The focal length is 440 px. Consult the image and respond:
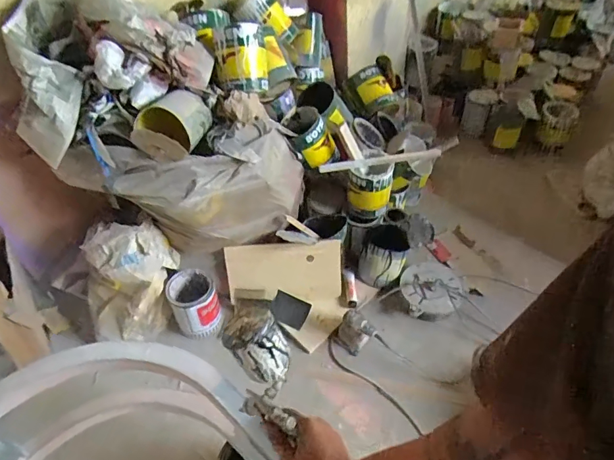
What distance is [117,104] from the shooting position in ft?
4.077

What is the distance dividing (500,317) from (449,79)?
132.1 centimetres

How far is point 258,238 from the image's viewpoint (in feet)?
4.965

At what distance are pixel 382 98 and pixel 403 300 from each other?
2.677 feet

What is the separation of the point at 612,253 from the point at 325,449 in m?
0.434

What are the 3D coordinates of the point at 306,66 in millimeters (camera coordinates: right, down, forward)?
(-2, -650, 1726)

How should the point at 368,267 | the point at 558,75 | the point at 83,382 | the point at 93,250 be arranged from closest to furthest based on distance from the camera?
the point at 83,382 < the point at 93,250 < the point at 368,267 < the point at 558,75

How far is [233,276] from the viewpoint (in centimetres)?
155.7

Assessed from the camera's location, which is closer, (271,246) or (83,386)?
(83,386)

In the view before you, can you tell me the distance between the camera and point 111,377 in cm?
116.1

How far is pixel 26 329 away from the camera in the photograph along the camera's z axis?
4.361 ft

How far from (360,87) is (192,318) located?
3.549ft

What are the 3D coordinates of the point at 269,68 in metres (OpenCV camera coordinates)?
(-0.121, -0.524, 1.408)

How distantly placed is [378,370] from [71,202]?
1167 mm

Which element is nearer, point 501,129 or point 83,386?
point 83,386

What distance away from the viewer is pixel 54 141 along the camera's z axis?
121.7 centimetres

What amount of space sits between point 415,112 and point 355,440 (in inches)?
58.66

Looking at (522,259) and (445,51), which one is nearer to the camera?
(522,259)

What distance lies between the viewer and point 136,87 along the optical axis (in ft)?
4.069

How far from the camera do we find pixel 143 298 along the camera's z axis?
58.93 inches

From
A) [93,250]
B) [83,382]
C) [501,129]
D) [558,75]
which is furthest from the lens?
[558,75]

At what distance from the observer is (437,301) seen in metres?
1.554

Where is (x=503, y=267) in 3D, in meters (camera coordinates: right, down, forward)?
(0.764, 0.145, 1.698)
